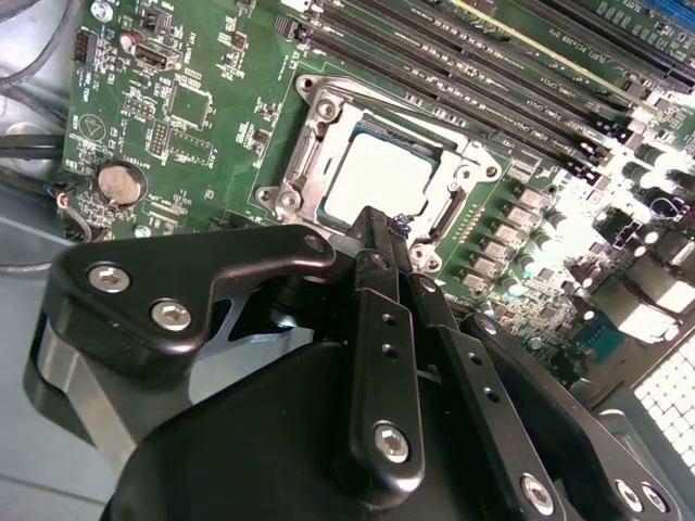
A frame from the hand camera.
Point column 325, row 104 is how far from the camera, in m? 0.184 m
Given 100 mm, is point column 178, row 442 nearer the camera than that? Yes
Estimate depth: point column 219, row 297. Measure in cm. 8.7 cm
